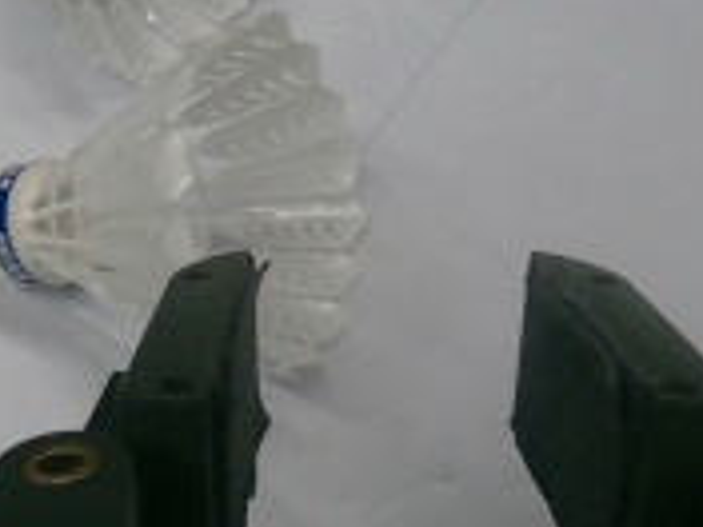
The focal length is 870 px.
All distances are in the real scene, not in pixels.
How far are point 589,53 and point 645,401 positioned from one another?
149mm

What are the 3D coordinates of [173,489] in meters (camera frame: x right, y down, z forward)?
(-0.015, 0.019, 0.073)

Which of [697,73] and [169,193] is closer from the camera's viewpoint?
[169,193]

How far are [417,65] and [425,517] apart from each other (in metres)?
0.11

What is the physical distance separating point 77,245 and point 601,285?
10.6 cm

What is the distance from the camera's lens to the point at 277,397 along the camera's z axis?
0.16 meters

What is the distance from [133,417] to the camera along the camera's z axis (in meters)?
0.07

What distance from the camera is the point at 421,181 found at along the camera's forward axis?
0.19 metres

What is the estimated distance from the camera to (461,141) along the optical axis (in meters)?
0.20

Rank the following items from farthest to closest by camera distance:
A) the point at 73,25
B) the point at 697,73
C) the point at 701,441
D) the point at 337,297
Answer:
the point at 73,25 > the point at 697,73 > the point at 337,297 > the point at 701,441

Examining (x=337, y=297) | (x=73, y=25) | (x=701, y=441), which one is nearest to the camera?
(x=701, y=441)

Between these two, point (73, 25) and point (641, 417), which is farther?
point (73, 25)

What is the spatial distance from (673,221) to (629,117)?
1.15 inches

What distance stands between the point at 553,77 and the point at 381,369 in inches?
3.29

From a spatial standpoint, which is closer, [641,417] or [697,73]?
[641,417]

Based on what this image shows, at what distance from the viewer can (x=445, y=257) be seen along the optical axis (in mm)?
178

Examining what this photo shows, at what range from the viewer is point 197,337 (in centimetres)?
8.3

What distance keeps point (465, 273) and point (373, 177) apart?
0.03 metres

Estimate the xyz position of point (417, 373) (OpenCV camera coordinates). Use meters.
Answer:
(0.012, 0.021, 0.164)

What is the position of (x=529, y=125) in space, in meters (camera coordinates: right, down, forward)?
(0.039, -0.030, 0.195)

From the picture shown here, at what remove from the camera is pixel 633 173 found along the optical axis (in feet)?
0.61

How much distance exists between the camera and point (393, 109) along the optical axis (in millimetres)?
203

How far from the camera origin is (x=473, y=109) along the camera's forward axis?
20.0 cm
